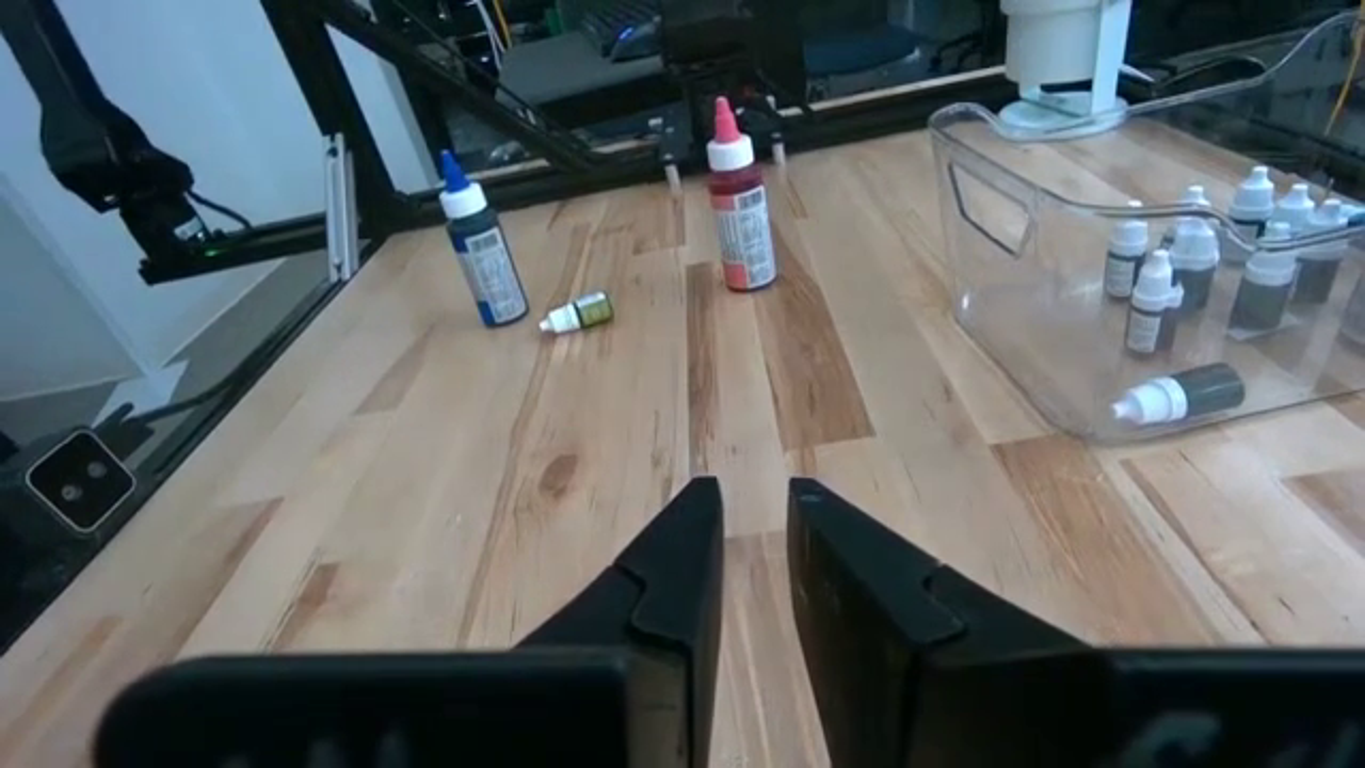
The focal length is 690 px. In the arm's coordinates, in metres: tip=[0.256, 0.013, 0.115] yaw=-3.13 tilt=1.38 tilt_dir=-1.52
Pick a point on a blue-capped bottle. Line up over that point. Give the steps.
Blue-capped bottle: pixel (476, 233)
Spot straight below the gripper: below the image
Error right in the image ≈ -0.165 m
Error up in the image ≈ 0.360 m
Image right, in the arm's axes = (cos(yaw), sin(yaw)) = (cos(-3.13), sin(-3.13)) = (-1.000, -0.012)
Image up, in the arm's axes = (-sin(yaw), cos(yaw)) = (0.012, -1.000)
Move = error right · image right + error up · image up = -0.165 · (-1.000, -0.012) + 0.360 · (0.012, -1.000) = (0.169, -0.358) m
Target = tip + move = (0.256, 0.013) + (0.169, -0.358) = (0.425, -0.345) m
Length of the move = √(0.169² + (-0.358)²) = 0.396 m
Lined up already (within 0.02 m)? 0.396 ≥ 0.02, so no
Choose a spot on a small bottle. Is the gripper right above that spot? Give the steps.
Small bottle: pixel (736, 178)
Spot straight below the gripper: below the image
Error right in the image ≈ 0.010 m
Error up in the image ≈ 0.348 m
Image right, in the arm's axes = (cos(yaw), sin(yaw)) = (cos(-3.13), sin(-3.13)) = (-1.000, -0.012)
Image up, in the arm's axes = (-sin(yaw), cos(yaw)) = (0.012, -1.000)
Move = error right · image right + error up · image up = 0.010 · (-1.000, -0.012) + 0.348 · (0.012, -1.000) = (-0.006, -0.348) m
Target = tip + move = (0.256, 0.013) + (-0.006, -0.348) = (0.250, -0.335) m
Length of the move = √((-0.006)² + (-0.348)²) = 0.348 m
Lined up (within 0.02 m)? 0.348 ≥ 0.02, so no
